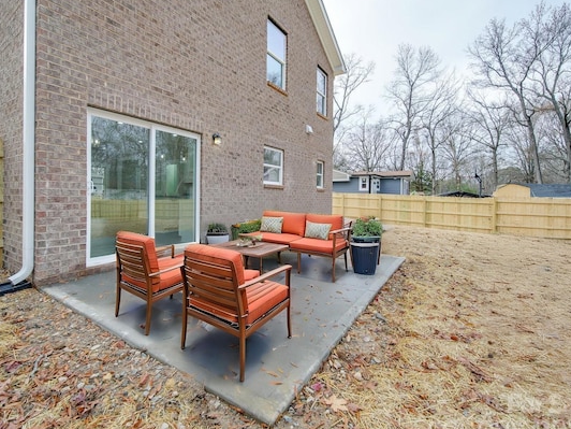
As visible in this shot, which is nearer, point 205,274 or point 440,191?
point 205,274

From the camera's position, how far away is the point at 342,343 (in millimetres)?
3002

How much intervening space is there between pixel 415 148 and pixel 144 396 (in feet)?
108

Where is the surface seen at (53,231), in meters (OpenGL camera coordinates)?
(-3.24, -0.23, -3.73)

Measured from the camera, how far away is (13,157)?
152 inches

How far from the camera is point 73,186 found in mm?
3893

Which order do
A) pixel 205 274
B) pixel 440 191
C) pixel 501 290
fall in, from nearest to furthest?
pixel 205 274 < pixel 501 290 < pixel 440 191

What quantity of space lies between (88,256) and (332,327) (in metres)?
3.72

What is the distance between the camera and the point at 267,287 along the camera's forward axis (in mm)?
2862

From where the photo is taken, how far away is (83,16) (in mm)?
3811

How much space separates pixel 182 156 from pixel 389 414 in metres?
5.29

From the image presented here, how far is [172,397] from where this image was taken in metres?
2.06

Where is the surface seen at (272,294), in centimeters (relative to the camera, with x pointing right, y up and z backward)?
(-14, -75, -271)

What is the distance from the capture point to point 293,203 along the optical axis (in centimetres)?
964

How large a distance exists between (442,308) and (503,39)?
82.8 ft

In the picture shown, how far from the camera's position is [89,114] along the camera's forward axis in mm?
4057

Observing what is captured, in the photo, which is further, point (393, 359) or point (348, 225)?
point (348, 225)

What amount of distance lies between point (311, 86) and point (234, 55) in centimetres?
453

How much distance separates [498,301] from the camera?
4.66 metres

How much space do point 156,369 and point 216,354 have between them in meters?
0.49

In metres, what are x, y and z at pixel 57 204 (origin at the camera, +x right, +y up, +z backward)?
(-3.21, 0.14, -3.76)

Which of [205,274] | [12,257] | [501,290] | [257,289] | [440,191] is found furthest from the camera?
[440,191]

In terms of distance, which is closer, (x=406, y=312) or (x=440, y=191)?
(x=406, y=312)
